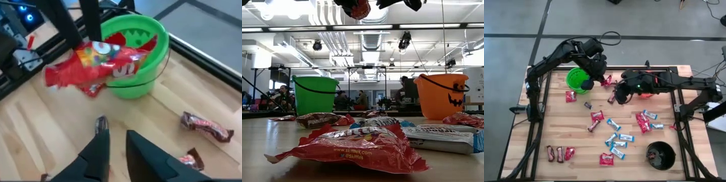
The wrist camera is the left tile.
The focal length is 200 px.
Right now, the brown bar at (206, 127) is 334 mm from the gripper tips.
